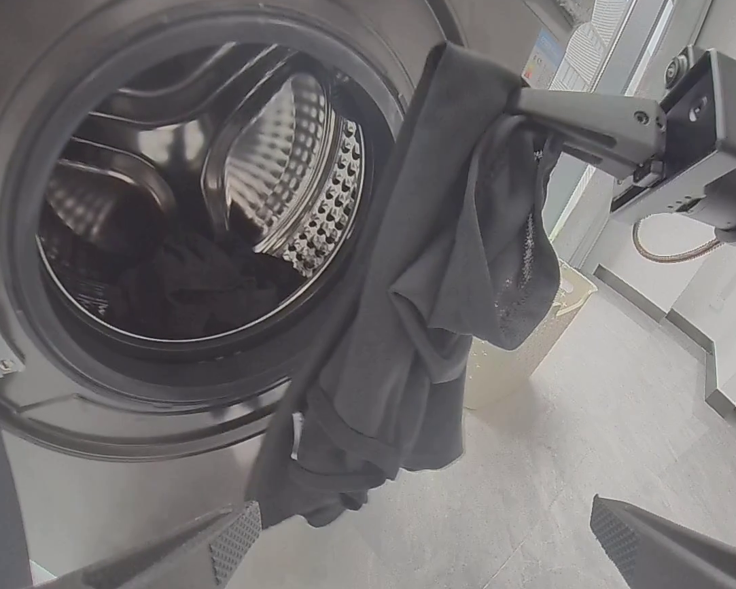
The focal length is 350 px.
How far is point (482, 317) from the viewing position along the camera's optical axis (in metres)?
0.15

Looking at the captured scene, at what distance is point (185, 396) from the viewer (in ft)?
0.99

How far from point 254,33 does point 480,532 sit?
762 millimetres

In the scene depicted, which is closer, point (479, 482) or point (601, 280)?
point (479, 482)

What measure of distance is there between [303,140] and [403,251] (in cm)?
49.8

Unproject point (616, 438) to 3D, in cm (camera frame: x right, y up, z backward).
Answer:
(75.6, -43.7, -86.3)

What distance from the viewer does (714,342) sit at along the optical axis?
156.9cm

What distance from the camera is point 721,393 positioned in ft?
3.66

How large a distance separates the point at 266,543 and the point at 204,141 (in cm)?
59.0

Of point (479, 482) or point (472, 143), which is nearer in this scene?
point (472, 143)

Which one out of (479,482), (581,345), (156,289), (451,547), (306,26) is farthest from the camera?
(581,345)

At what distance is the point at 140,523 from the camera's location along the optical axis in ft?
1.10

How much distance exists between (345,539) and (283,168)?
628mm

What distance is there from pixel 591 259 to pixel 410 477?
2075mm

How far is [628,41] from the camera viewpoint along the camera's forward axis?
131.0cm

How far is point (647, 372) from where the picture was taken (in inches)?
49.82

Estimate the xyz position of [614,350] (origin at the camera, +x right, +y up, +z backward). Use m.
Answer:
(1.105, -0.237, -1.340)

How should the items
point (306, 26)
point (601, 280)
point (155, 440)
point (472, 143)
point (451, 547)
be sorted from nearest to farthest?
1. point (472, 143)
2. point (306, 26)
3. point (155, 440)
4. point (451, 547)
5. point (601, 280)

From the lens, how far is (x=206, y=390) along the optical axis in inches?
12.52

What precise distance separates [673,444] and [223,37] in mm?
1507

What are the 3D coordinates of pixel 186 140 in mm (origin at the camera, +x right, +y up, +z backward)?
(-238, 200, -424)

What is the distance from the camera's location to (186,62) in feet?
1.23

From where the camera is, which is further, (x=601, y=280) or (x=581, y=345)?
(x=601, y=280)
